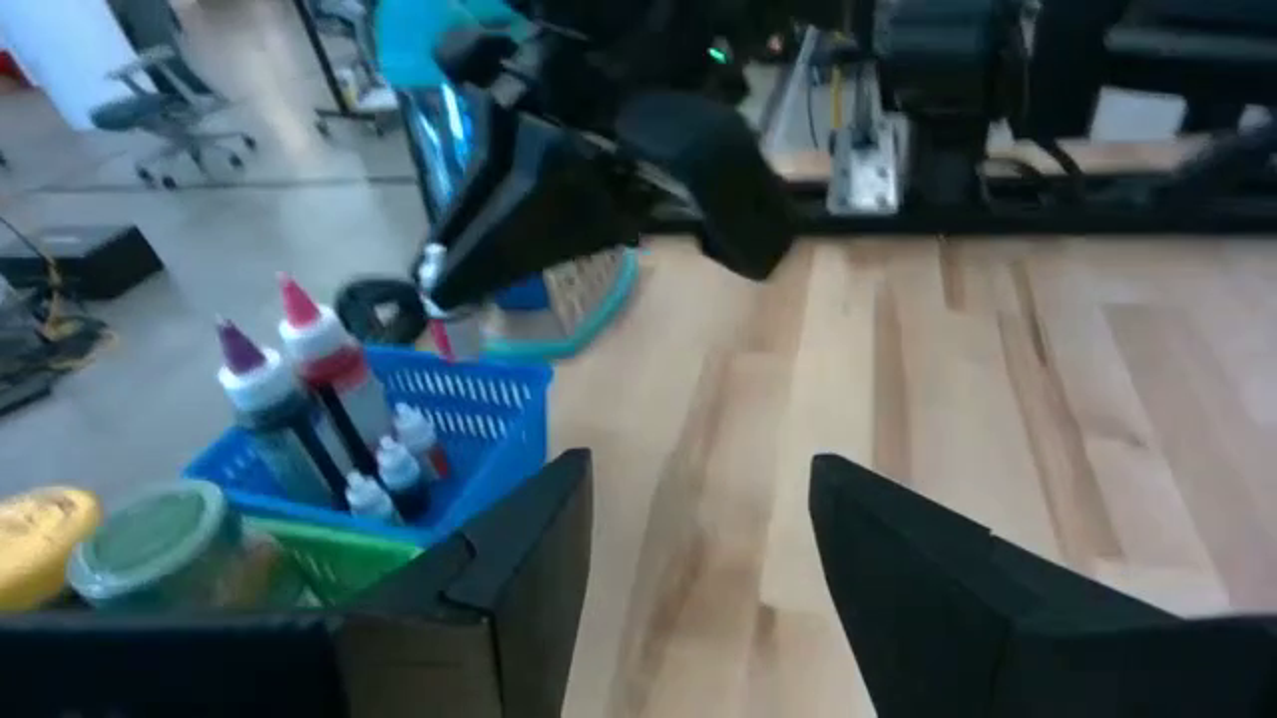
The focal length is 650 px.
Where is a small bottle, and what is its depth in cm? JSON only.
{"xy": [396, 461], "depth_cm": 31.2}
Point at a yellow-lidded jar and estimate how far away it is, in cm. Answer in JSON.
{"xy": [50, 517], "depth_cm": 21.4}
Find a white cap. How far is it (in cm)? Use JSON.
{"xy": [260, 387], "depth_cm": 28.7}
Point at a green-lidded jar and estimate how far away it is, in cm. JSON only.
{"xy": [170, 557], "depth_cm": 19.4}
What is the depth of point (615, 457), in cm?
35.4
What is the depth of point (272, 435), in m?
0.30
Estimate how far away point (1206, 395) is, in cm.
32.5
